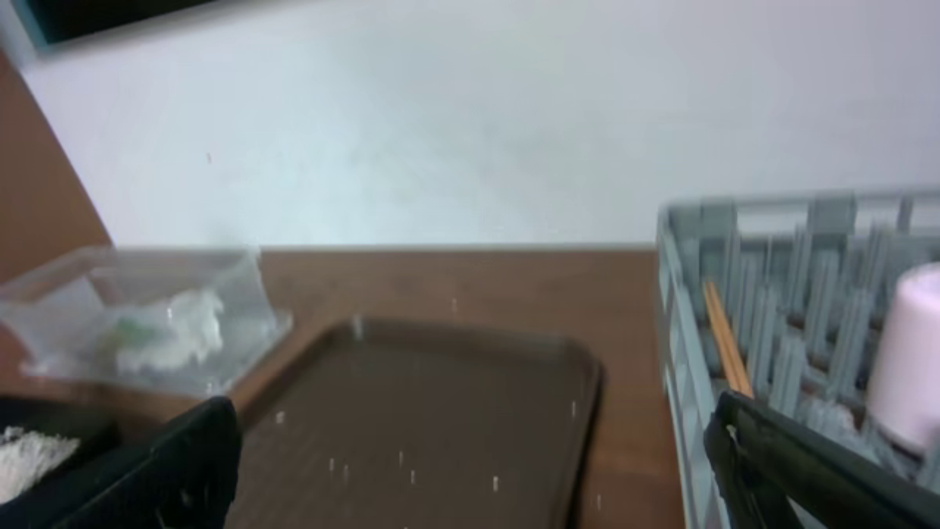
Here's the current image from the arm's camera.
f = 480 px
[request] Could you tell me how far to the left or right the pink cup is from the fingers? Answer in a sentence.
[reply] The off-center distance of the pink cup from the gripper centerline is 23 cm to the right.
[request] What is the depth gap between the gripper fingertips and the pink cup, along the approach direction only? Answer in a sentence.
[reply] The forward distance from the fingertips along the gripper's axis to the pink cup is 13 cm.
